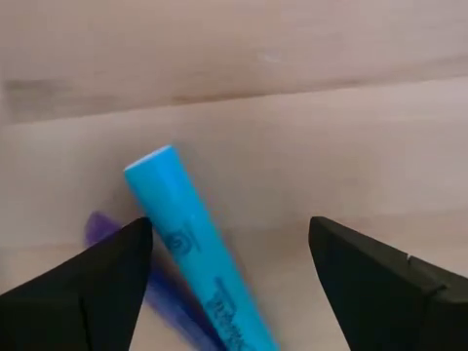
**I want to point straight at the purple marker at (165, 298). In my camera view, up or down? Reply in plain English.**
I'd say down.

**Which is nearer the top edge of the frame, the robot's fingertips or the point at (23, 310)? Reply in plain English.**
The robot's fingertips are nearer the top of the frame than the point at (23, 310).

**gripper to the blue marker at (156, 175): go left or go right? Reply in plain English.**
Looks like left.

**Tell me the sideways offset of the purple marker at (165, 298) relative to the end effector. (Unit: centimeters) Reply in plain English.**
Just about 2.6 cm to the left.

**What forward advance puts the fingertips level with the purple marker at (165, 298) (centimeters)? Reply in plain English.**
Looks like 0.6 cm.

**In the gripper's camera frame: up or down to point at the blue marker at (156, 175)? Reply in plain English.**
Nudge it up.

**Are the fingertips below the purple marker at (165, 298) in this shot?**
No.

